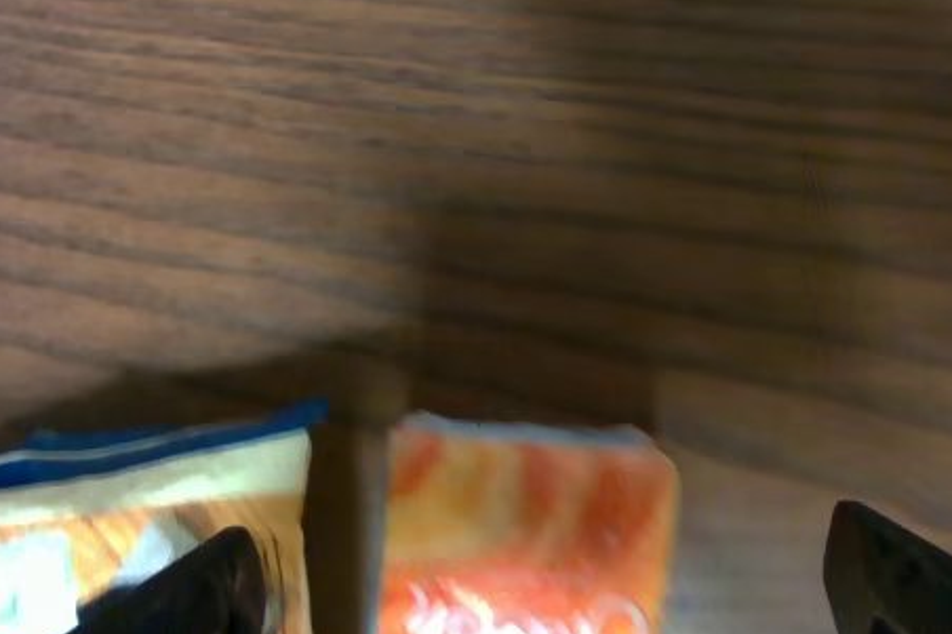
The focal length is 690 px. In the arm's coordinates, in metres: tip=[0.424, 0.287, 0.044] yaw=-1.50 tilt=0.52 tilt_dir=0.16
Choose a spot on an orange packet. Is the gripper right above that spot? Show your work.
Orange packet: at (527, 506)
Spot straight below the gripper: (530, 546)
Gap right in the picture ≈ 0.000 m
Gap up in the picture ≈ 0.006 m
Picture right, in the arm's axes = (cos(yaw), sin(yaw)) = (cos(-1.50), sin(-1.50)) = (0.071, -0.997)
Picture up, in the arm's axes = (-sin(yaw), cos(yaw)) = (0.997, 0.071)
Move = gap right · picture right + gap up · picture up = 0.000 · (0.071, -0.997) + 0.006 · (0.997, 0.071) = (0.006, 0.000) m
Goal = tip + move = (0.424, 0.287) + (0.006, 0.000) = (0.430, 0.287) m
Distance to move = √(0.006² + 0.000²) = 0.006 m
Lined up (within 0.02 m)? 0.006 < 0.02, so yes
